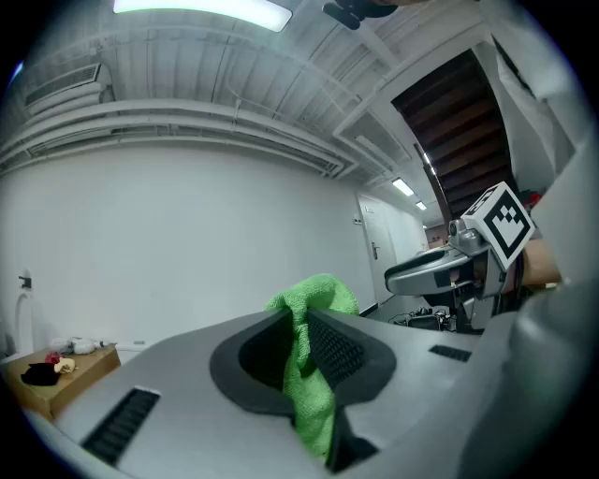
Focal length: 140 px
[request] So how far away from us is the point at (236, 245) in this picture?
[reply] 120.7 cm
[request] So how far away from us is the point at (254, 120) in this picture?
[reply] 108.6 cm
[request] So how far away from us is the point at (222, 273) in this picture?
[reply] 108.9 cm
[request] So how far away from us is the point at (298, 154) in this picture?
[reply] 171.8 cm
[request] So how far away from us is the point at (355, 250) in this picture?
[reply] 202.8 cm
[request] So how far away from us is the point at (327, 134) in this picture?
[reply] 169.2 cm
